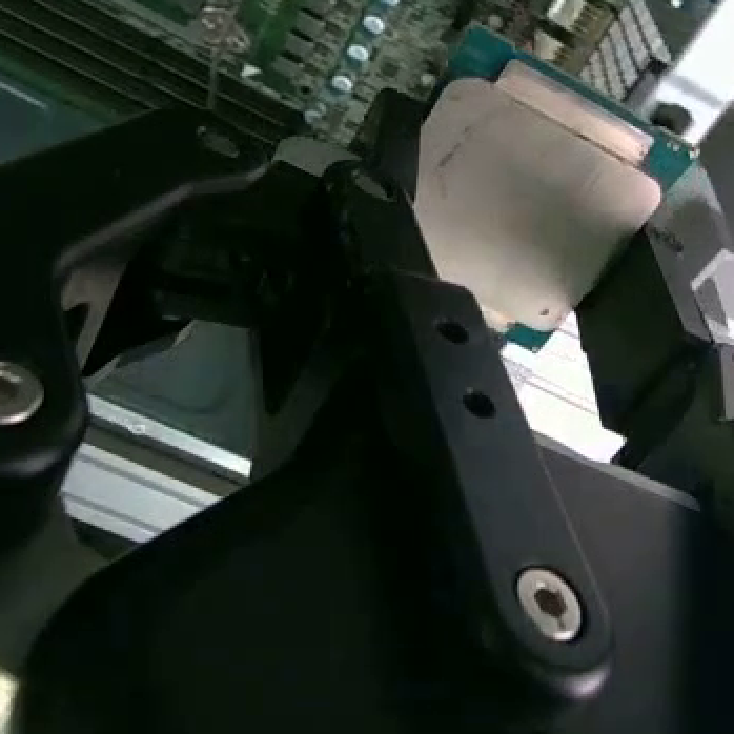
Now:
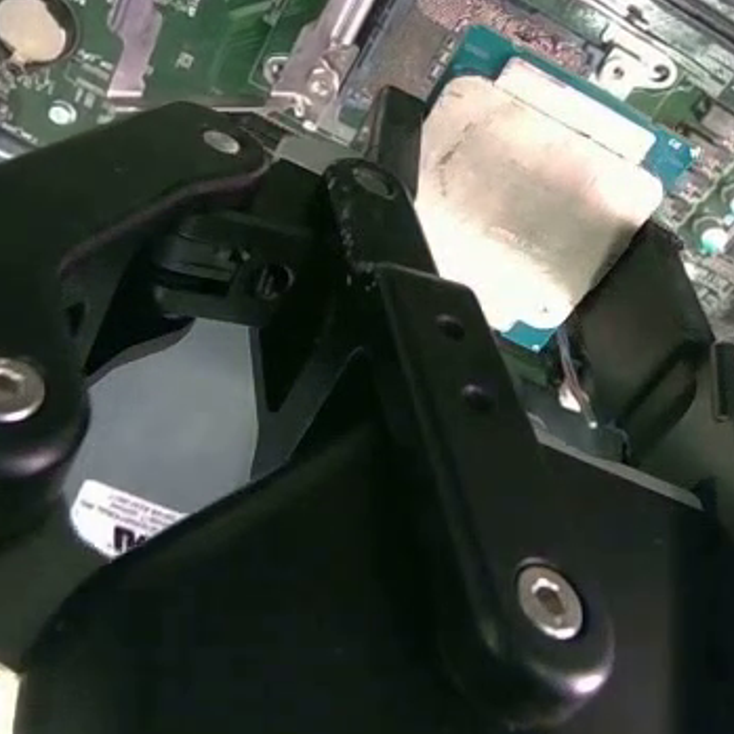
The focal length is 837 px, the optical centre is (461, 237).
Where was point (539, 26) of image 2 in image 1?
out of view
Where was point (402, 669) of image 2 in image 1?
on the gripper
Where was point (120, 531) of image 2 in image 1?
out of view
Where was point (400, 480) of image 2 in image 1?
on the gripper
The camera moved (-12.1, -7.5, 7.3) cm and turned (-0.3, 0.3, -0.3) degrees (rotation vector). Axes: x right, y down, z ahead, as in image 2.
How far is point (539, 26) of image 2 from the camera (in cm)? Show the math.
Same point in image 1: out of view, so can't triangulate
Depth by eye ≈ 23.0 cm
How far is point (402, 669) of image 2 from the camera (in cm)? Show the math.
Same point in image 1: it moves with the camera, so can't triangulate
Depth by eye ≈ 6.2 cm
